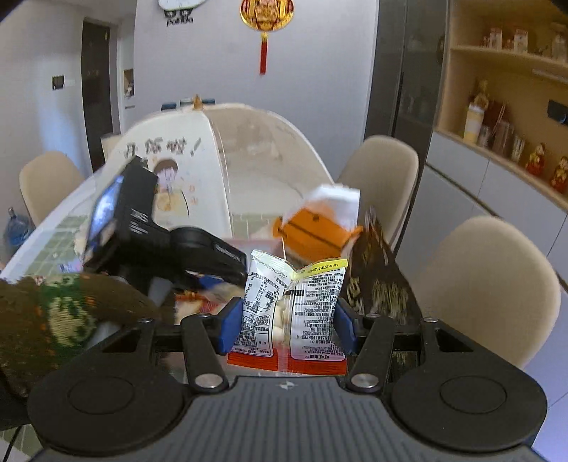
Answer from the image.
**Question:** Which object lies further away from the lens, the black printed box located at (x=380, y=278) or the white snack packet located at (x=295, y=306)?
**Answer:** the black printed box

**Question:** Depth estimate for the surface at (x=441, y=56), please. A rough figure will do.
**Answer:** 100 centimetres

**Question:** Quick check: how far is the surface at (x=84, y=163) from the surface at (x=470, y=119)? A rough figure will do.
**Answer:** 378 centimetres

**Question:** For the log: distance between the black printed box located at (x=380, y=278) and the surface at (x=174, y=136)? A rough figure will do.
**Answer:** 45 centimetres

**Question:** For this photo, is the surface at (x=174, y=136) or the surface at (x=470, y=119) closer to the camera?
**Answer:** the surface at (x=174, y=136)

